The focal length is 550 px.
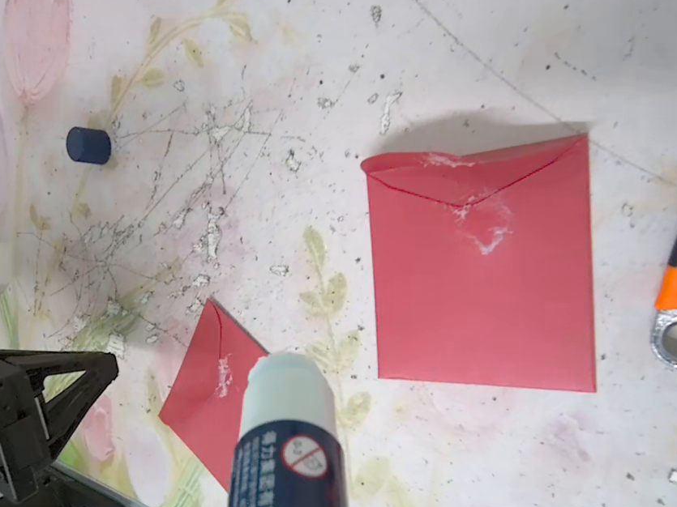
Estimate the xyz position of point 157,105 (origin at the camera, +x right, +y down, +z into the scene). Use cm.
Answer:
(-13.4, -9.9, 39.7)

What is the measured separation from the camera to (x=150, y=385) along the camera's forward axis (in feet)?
1.382

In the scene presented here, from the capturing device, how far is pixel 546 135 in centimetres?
26.9

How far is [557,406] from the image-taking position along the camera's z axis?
27.0cm

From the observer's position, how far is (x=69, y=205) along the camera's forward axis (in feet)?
1.517

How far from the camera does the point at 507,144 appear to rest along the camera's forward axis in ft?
0.910

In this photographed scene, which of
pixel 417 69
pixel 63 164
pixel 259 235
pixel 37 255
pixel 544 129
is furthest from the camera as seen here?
pixel 37 255

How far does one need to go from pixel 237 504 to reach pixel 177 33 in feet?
1.165

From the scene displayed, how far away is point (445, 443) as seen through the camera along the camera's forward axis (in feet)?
0.979

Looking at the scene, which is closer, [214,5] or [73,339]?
[214,5]

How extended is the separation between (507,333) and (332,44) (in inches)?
6.97

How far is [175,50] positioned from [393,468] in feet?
0.979

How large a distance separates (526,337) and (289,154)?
16.8 centimetres

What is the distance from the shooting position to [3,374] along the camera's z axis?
0.287 meters

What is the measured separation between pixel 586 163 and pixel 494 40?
0.230ft

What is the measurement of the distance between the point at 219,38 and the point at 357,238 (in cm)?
15.9

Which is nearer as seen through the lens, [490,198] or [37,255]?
[490,198]

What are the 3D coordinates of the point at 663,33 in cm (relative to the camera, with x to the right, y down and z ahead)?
(13.0, -8.1, 24.7)

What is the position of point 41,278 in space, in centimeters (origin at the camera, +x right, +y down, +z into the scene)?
(-28.3, 2.2, 49.0)

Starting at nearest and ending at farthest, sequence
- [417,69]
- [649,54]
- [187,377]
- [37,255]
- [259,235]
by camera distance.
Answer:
[649,54] < [417,69] < [259,235] < [187,377] < [37,255]

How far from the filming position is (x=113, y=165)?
42.7 cm

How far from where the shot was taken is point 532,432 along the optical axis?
276 millimetres

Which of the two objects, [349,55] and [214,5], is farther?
[214,5]
